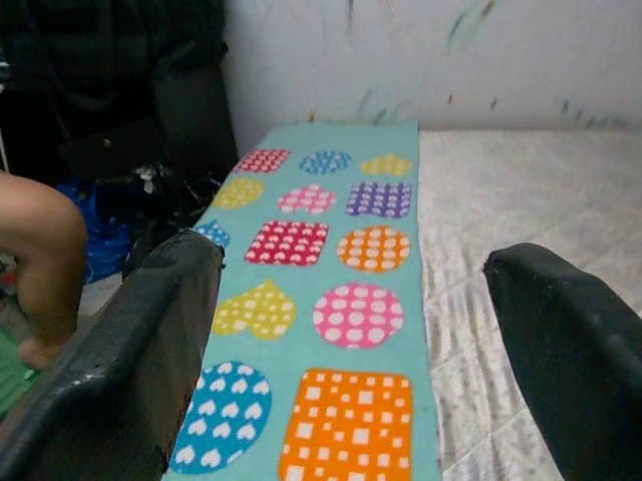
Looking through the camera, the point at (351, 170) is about 98.5 cm away.
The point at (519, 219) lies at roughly 78.2 cm from the camera.
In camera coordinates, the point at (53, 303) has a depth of 81.2 cm.
